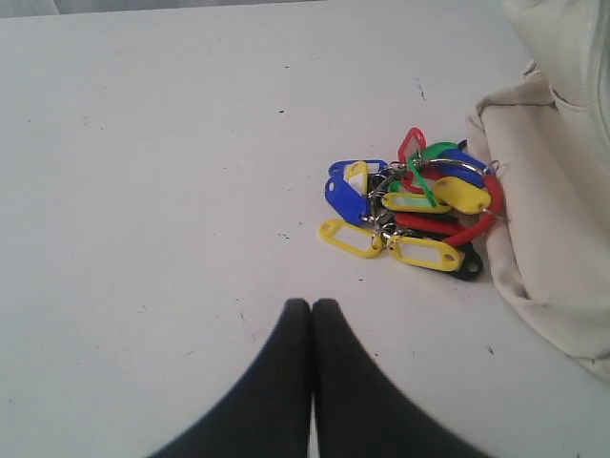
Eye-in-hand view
Query: The duffel bag at (554, 229) vs point (579, 442): is the first one farther from the camera? Answer yes or no.
Result: Yes.
Query: Estimate how far the duffel bag at (554, 229) lies from point (491, 246) in the physical scene. In millimeters, please. Roughly is fine. Digits only.
Result: 35
Query: I need to know: is the key tags at (410, 215) over 200mm from the camera? Answer yes or no.
Result: Yes.
Query: Depth of point (442, 127) from the viewer (millimeters)? Roughly is fine. Digits only.
Result: 413
Query: I want to know how far point (518, 343) is from the camera. In millimeters, please. Roughly is fine. Digits only.
Result: 257
Query: depth check: point (16, 349) vs point (126, 97), which is farther
Result: point (126, 97)
Query: distance from camera to point (91, 225) (millimeters)? Roughly is fine. Digits only.
Result: 346
Query: What is the depth value of point (491, 246) (millimeters)? Roughly is fine. Digits only.
Result: 288
